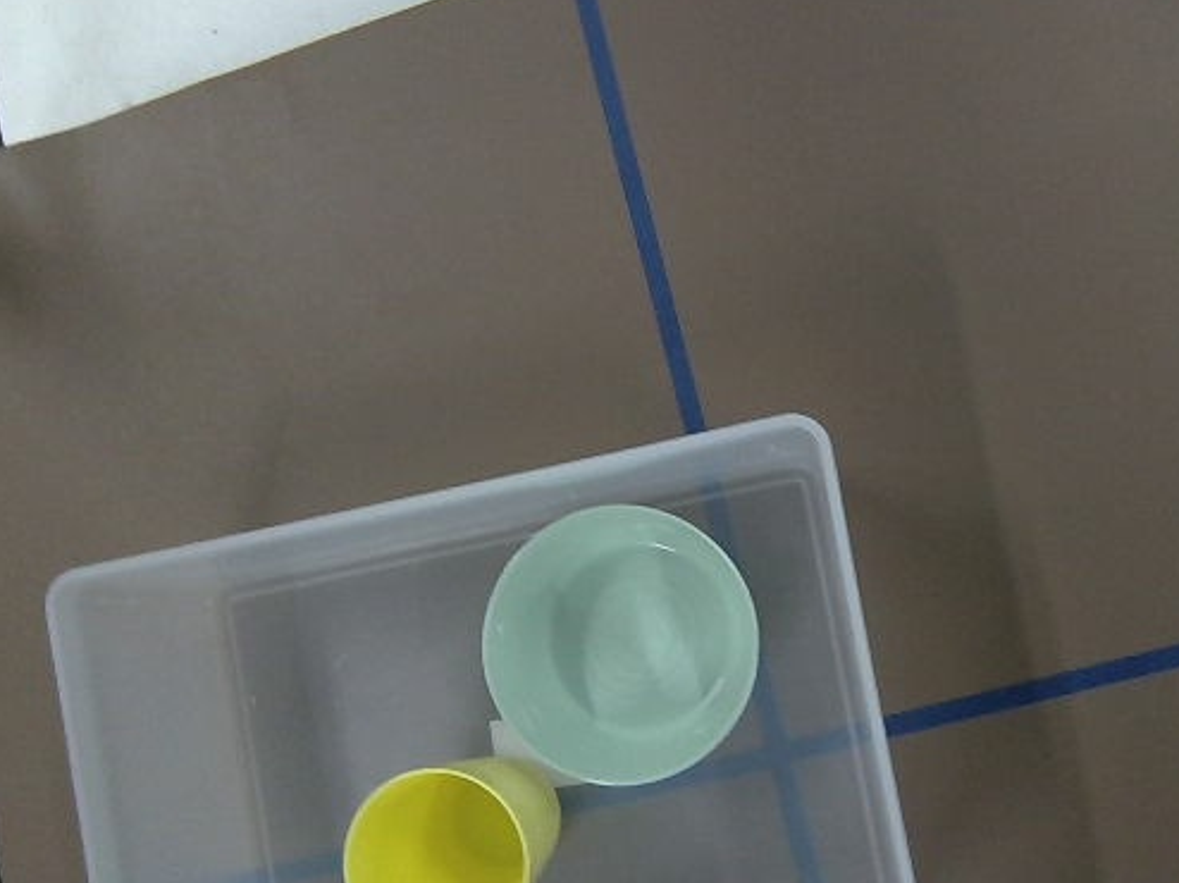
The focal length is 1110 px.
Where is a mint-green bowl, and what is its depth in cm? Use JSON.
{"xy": [621, 619], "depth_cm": 51.5}
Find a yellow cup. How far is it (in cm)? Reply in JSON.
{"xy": [452, 846], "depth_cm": 50.7}
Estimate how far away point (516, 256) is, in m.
0.528
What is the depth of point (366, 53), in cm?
54.2
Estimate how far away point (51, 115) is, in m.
0.576
